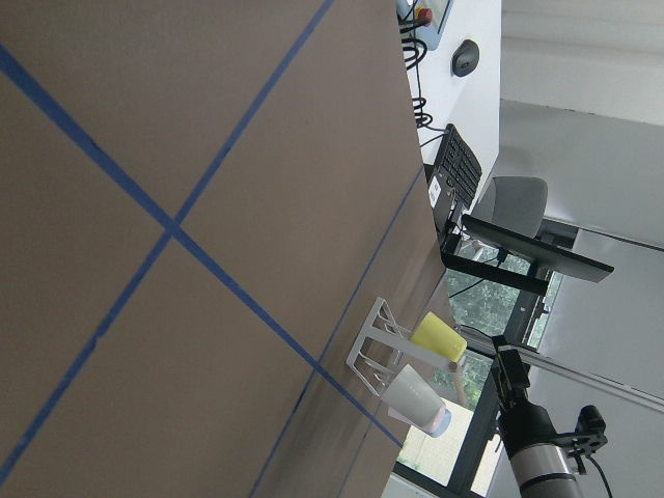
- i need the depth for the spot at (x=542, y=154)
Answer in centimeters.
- 252.4 cm
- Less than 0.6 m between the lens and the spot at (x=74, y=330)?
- yes
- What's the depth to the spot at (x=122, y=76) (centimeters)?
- 32.4 cm
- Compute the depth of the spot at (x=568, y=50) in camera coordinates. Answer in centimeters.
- 232.7 cm
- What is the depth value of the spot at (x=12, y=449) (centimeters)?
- 33.4 cm
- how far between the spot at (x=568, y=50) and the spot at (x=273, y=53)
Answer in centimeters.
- 236.8 cm
